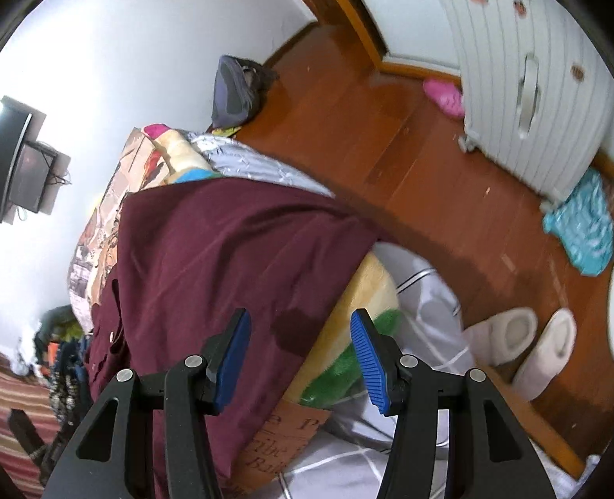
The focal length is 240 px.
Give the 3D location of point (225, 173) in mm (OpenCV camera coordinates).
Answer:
(-176, -167, 490)

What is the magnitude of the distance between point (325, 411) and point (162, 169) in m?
0.59

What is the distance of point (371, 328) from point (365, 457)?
13.5 centimetres

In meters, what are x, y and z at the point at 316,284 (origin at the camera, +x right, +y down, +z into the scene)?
(0.006, 0.021, 0.143)

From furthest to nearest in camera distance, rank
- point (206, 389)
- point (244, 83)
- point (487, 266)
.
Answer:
point (244, 83)
point (487, 266)
point (206, 389)

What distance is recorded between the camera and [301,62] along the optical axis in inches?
46.74

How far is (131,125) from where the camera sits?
1.03 m

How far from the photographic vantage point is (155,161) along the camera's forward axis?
0.53 meters

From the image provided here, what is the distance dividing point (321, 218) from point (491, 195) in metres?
0.64

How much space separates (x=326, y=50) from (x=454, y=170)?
1.15 metres

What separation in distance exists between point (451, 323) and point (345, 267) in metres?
0.11

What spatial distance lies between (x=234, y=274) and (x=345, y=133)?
0.86 metres

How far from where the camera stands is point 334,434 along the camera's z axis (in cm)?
16.2

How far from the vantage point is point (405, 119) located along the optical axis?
28.61 inches

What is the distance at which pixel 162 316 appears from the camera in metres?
0.15

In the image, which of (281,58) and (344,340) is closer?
(344,340)

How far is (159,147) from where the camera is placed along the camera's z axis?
572 mm

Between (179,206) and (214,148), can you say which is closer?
(179,206)

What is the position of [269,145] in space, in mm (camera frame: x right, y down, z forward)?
(-176, -492, 1061)

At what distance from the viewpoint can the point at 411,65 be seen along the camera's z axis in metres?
0.66

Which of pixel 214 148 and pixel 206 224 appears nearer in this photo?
pixel 206 224

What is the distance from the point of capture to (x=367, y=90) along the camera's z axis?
0.85 m

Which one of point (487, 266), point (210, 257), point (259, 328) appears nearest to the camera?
point (259, 328)
